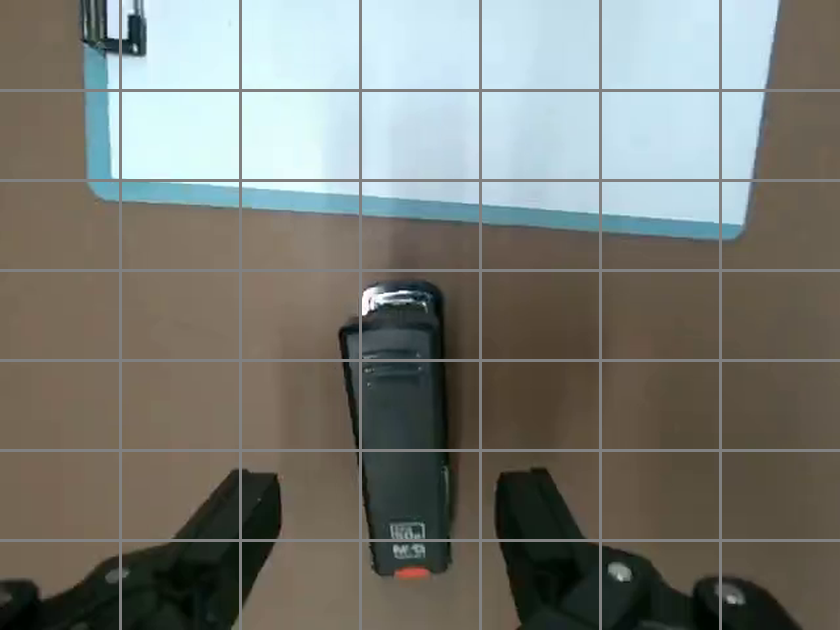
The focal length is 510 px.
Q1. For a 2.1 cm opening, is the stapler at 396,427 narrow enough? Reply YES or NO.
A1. NO

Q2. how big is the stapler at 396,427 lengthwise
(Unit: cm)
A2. 12.6 cm

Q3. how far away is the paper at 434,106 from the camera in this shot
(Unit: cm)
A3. 23.1 cm

